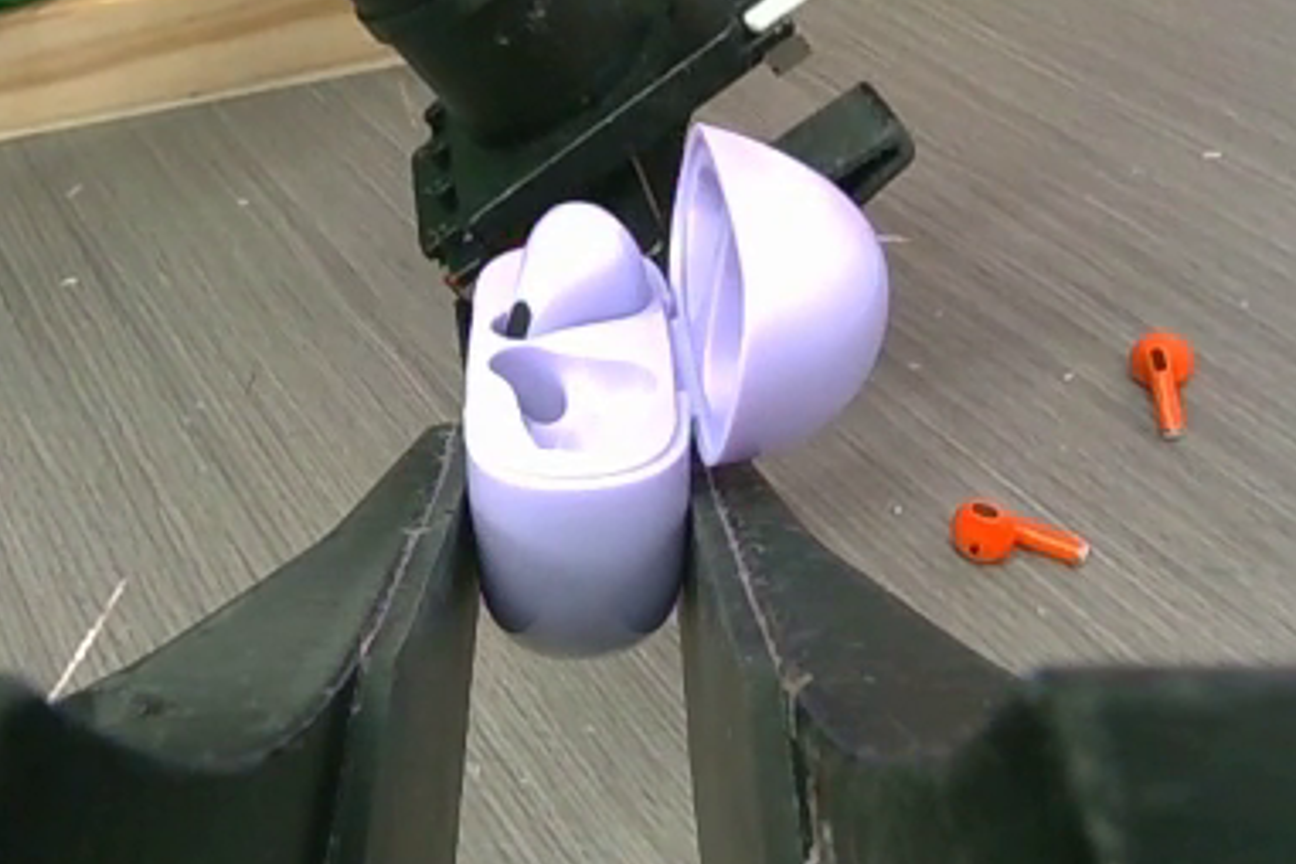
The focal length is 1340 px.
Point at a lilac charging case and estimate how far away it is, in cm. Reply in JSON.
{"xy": [610, 369], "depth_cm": 12.6}
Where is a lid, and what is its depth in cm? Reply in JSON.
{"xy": [777, 270], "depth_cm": 11.3}
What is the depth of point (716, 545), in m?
0.11
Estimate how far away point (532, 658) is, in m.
0.32
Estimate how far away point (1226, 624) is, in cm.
31.0
